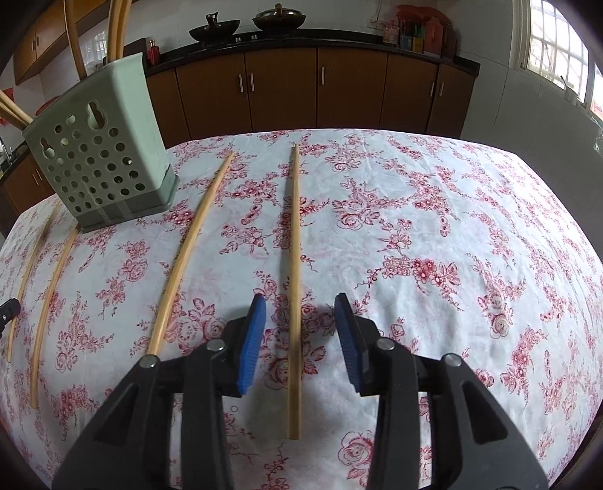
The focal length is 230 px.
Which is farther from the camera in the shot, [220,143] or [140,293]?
[220,143]

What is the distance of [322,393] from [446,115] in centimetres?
181.6

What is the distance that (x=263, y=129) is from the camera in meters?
1.22

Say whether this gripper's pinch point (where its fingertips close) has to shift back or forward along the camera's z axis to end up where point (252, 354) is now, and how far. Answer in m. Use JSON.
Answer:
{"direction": "back", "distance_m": 0.048}

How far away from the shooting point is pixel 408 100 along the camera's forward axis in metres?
1.14

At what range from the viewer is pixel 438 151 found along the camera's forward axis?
0.27 meters

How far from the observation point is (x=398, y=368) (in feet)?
0.20

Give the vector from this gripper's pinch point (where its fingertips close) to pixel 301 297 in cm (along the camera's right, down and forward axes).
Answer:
(-0.1, -0.6, 0.4)

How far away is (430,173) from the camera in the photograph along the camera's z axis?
22.6 centimetres

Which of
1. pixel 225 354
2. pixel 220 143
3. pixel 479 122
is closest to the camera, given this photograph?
pixel 225 354

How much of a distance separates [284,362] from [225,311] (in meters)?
0.04

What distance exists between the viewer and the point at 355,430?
0.276ft

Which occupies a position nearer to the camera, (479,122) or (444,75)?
(444,75)

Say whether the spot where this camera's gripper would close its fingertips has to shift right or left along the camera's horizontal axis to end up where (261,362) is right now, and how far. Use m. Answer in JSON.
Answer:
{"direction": "left", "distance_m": 0.022}

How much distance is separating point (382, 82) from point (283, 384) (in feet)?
4.87

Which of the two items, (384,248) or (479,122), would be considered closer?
(384,248)

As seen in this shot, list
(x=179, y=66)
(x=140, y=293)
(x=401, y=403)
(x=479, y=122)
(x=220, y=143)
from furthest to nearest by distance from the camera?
(x=479, y=122) > (x=179, y=66) > (x=220, y=143) > (x=140, y=293) > (x=401, y=403)

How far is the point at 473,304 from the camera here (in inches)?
4.88

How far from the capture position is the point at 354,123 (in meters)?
1.26

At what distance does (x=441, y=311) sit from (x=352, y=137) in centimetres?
23.6

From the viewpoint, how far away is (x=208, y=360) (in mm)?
66

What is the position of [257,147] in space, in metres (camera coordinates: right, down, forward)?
(-0.051, -0.116, 0.254)

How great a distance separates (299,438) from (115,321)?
13.8cm

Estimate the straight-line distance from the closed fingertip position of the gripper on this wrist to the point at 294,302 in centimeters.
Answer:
0.6

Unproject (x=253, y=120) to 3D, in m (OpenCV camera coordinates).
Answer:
(-0.268, -0.715, 1.166)

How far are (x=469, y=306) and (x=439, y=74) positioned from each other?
1615 mm

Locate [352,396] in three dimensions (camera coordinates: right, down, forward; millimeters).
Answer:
(26, 75, 97)
